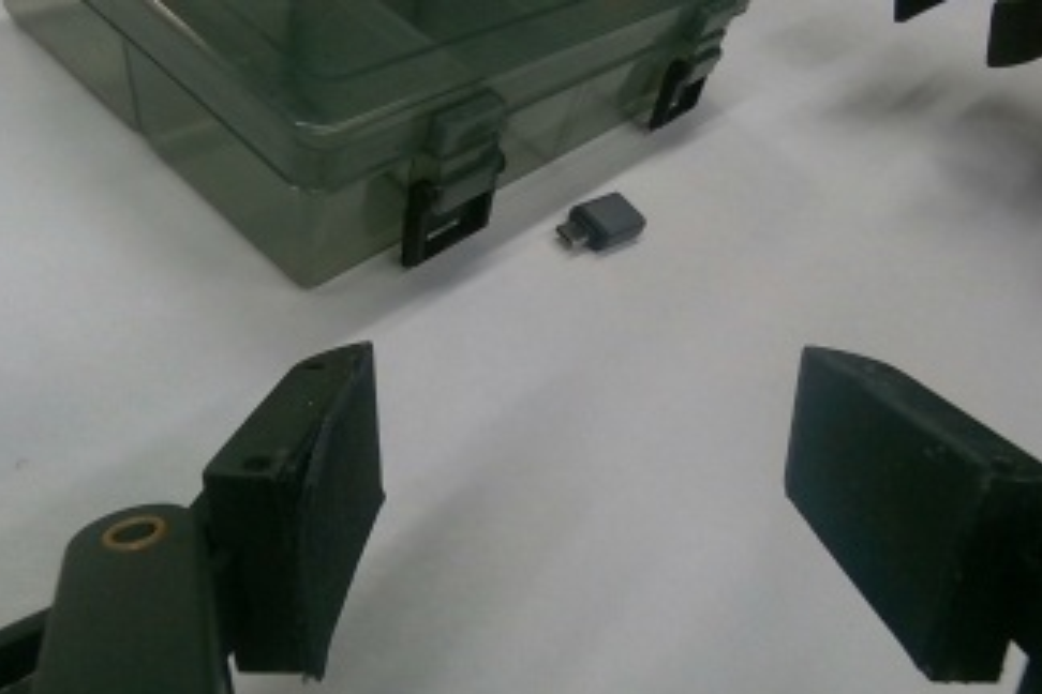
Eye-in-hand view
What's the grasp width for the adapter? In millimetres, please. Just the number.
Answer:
15
